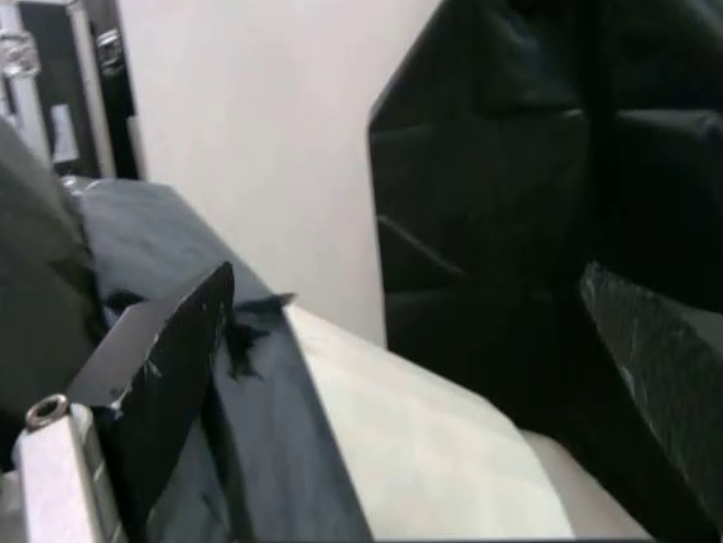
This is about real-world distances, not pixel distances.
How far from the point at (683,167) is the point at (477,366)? 8.8 inches.
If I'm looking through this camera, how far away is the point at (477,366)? 16.6 inches.
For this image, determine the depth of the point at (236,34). 22.4 inches.
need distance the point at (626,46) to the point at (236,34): 18.9 inches.
